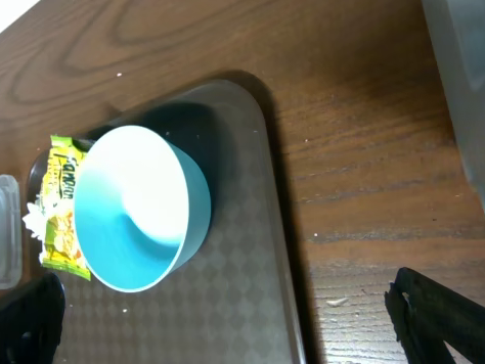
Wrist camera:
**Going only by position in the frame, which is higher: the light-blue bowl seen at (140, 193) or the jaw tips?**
the light-blue bowl seen at (140, 193)

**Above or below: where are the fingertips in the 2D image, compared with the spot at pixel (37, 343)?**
above

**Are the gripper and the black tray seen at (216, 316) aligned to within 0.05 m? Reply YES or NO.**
NO

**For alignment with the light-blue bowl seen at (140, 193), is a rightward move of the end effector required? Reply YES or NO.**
NO

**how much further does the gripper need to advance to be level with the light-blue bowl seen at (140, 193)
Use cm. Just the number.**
18.9

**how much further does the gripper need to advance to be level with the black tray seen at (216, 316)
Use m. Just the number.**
0.111

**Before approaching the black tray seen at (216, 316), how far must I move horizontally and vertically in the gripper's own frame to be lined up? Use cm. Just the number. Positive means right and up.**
-0.4, -12.6

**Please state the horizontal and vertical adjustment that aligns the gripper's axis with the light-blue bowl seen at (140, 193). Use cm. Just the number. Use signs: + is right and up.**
-7.2, -6.3

